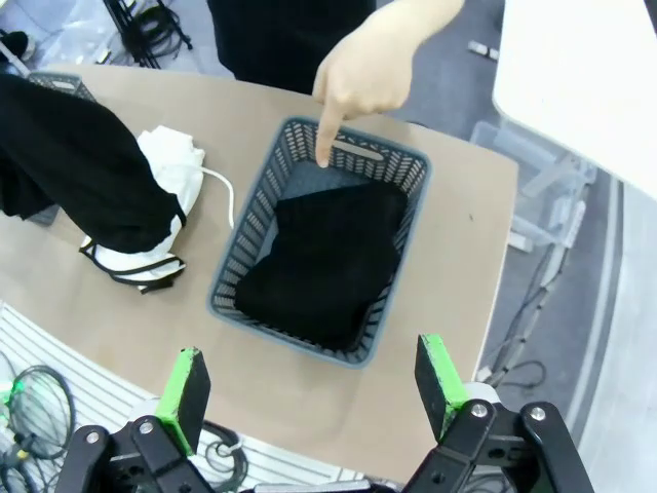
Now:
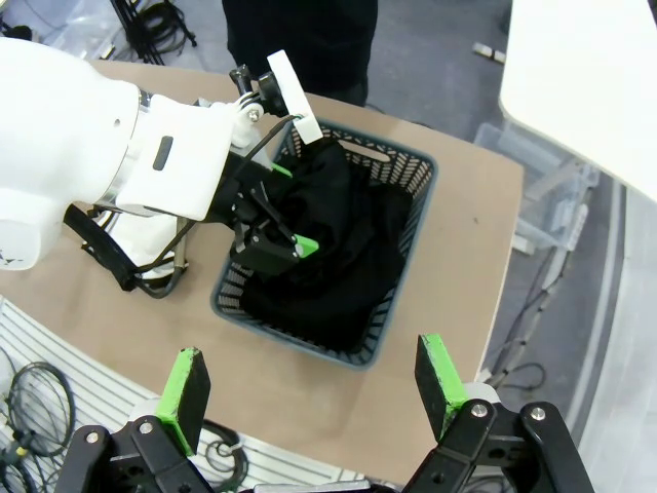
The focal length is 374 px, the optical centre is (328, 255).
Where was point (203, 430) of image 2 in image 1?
[203, 431]
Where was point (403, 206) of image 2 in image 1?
[398, 205]
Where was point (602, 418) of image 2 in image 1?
[602, 414]
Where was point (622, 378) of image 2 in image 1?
[622, 374]
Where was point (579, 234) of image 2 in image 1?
[577, 231]
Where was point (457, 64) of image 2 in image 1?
[452, 63]
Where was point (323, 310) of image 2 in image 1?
[319, 309]
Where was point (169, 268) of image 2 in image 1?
[166, 270]
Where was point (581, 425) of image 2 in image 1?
[581, 424]
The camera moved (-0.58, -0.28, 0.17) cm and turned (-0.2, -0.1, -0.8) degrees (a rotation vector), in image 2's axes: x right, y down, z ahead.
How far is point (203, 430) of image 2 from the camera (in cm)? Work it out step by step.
In image 1: (203, 431)
Lens distortion: too large to triangulate
Depth by eye ≈ 67.2 cm
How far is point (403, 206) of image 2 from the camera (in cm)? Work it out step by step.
In image 1: (398, 205)
Lens distortion: small
Without the rotation = (398, 205) rotated by (0.2, 0.1, 0.8) degrees = (399, 205)
Disparity in x = 399 - 403 = -4 px, too small to triangulate
Depth by eye ≈ 49.5 cm
